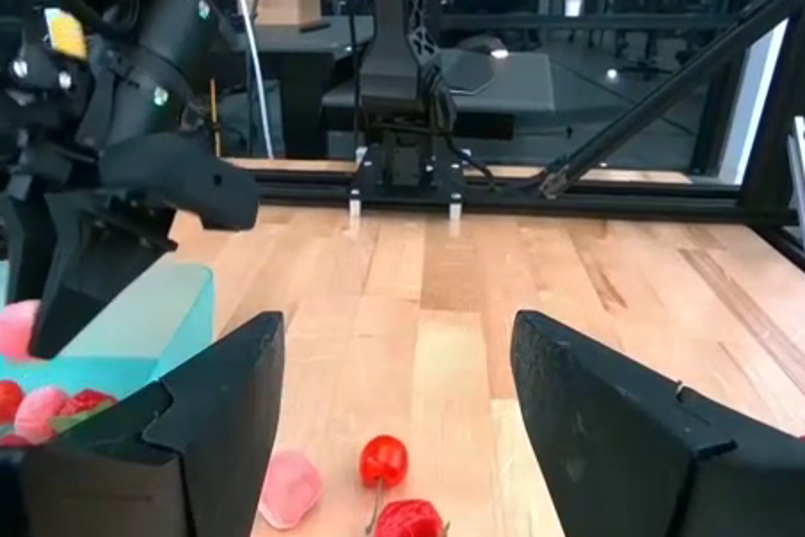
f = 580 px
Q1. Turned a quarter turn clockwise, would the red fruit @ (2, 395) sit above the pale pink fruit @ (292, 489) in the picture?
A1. yes

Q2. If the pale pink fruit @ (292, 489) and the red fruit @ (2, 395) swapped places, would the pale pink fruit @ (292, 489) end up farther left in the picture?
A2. yes

